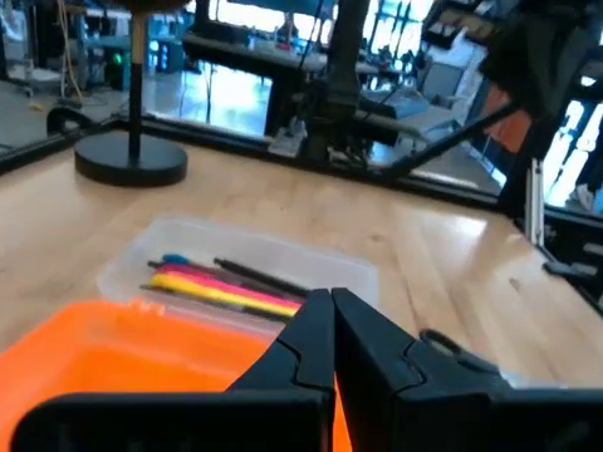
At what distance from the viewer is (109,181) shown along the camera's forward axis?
1.746 feet

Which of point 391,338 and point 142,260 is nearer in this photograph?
point 391,338

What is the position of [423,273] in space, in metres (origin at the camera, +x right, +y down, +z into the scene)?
(0.147, 0.057, 0.494)

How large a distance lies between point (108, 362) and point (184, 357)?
0.167ft

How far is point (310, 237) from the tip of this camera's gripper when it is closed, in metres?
0.406

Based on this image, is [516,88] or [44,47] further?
[44,47]

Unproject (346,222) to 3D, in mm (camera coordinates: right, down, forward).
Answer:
(62, -4, 581)

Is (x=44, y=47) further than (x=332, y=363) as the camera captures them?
Yes

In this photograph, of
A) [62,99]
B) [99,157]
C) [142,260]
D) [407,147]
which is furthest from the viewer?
[62,99]

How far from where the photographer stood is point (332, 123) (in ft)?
2.417

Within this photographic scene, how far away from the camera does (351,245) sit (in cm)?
52.1

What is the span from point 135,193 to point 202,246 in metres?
0.173

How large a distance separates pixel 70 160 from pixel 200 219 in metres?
0.247

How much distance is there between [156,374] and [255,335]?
0.073 meters

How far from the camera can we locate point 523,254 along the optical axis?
613 mm

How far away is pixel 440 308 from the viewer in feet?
1.415

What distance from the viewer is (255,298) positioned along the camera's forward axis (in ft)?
1.180

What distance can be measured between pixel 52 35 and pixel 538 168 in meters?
4.399

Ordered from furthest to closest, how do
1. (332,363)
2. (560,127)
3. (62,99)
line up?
1. (62,99)
2. (560,127)
3. (332,363)

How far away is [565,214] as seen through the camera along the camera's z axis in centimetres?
77.7

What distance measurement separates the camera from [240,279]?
0.388 meters

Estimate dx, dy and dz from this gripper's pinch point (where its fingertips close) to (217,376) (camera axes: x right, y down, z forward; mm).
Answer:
(-67, 87, 178)

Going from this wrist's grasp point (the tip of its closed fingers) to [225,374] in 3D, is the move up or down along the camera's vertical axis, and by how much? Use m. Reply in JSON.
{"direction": "down", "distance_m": 0.087}

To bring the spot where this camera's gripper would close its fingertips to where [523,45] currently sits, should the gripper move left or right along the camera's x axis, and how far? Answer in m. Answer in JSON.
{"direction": "right", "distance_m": 0.163}

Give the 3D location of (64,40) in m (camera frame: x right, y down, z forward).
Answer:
(-2.100, -1.641, 3.520)

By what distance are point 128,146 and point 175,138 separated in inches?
7.10

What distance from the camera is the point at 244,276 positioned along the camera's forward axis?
1.297ft
